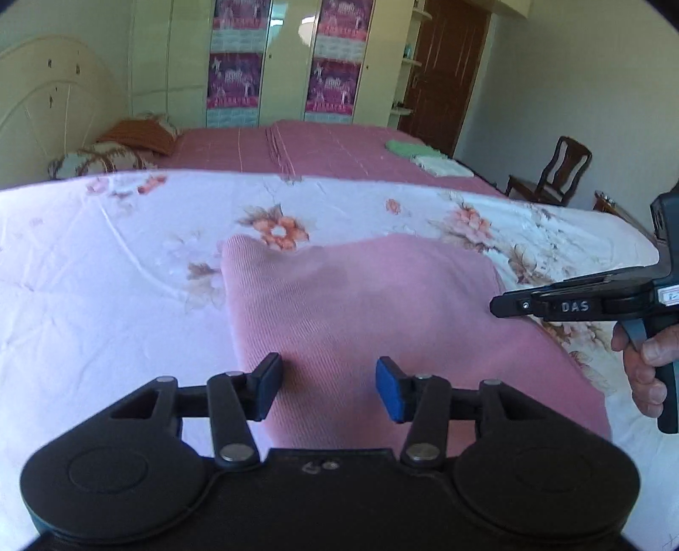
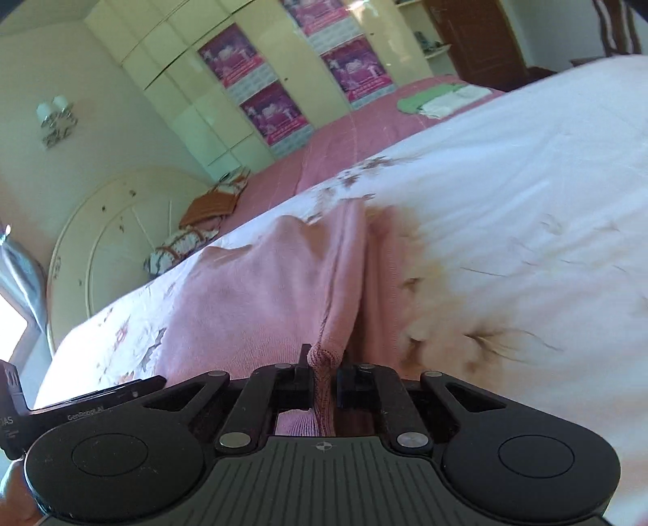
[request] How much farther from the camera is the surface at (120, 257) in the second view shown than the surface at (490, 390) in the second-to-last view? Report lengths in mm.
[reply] 1258 millimetres
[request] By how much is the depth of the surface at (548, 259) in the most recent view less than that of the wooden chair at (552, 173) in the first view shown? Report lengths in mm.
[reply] 1994 millimetres
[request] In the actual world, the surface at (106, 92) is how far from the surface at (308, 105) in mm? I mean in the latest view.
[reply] 1625 millimetres
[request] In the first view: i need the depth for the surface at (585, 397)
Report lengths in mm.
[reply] 169 millimetres
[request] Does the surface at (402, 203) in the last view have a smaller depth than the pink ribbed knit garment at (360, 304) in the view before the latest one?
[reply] no
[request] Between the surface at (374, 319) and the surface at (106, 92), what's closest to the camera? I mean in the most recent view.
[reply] the surface at (374, 319)
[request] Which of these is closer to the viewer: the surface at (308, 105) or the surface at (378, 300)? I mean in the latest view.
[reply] the surface at (378, 300)
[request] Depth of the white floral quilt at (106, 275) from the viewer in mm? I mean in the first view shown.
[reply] 224 millimetres
